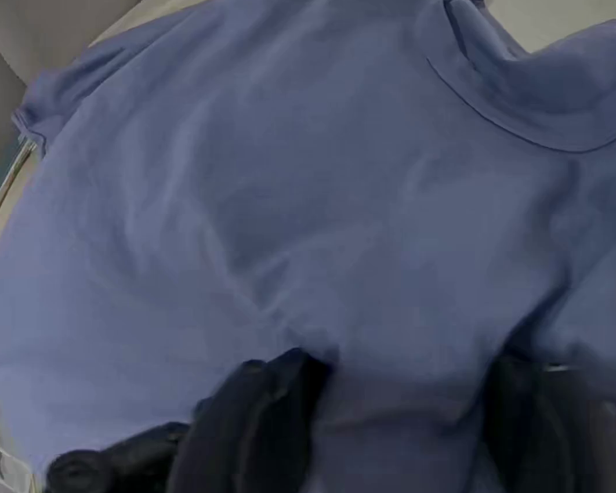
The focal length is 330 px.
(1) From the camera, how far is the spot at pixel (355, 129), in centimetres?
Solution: 16.3
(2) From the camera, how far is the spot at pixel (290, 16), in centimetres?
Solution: 19.2
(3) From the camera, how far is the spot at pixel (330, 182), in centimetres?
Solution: 15.9
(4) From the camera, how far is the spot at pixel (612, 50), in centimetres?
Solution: 10.2
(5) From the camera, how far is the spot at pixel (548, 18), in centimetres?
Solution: 13.5
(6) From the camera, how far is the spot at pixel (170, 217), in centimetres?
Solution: 17.2
